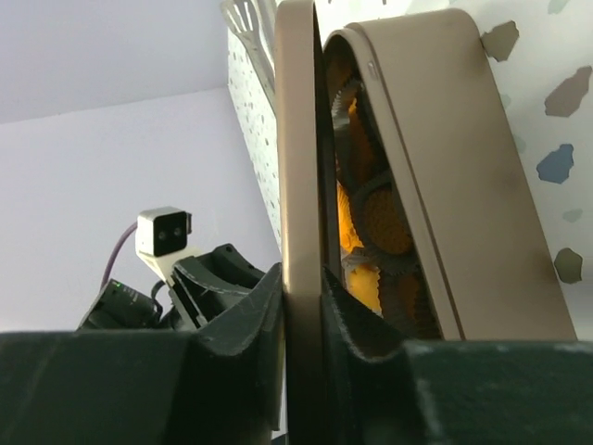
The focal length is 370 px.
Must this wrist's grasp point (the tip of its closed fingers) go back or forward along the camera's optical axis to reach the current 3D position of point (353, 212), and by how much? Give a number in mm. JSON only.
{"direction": "forward", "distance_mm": 128}

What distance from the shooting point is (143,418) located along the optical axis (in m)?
0.03

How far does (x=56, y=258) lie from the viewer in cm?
76.5

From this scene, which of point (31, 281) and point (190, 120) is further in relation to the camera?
point (190, 120)

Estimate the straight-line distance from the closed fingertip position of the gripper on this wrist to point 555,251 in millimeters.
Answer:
108

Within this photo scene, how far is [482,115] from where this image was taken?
0.15 meters

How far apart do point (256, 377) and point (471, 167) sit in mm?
127

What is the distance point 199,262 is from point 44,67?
0.61 m

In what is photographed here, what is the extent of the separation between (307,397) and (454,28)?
158mm

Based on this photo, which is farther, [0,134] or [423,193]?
[0,134]

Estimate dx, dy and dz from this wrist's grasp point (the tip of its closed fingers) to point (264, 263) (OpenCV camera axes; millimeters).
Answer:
(-90, 65, 700)

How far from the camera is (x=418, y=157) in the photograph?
0.14 m

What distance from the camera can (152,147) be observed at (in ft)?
2.81

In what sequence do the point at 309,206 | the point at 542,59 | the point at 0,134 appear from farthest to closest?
1. the point at 0,134
2. the point at 542,59
3. the point at 309,206

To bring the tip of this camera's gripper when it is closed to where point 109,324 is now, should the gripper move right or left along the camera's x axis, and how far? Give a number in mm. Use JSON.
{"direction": "left", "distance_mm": 189}

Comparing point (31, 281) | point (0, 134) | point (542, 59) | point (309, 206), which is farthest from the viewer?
point (0, 134)

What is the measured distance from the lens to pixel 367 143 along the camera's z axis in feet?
0.79

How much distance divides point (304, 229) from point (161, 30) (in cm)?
73.8

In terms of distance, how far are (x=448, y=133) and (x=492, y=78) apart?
0.117ft

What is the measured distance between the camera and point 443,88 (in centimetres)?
15.2

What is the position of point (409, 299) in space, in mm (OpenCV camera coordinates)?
(73, 49, 251)

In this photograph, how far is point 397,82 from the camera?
147 millimetres

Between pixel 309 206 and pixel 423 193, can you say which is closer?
pixel 309 206

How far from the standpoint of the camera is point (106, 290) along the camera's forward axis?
359 millimetres

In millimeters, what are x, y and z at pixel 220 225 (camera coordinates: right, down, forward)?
(-193, -6, 849)

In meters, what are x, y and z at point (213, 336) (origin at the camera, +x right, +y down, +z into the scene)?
(-0.019, 0.022, 0.075)

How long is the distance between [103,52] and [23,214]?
384mm
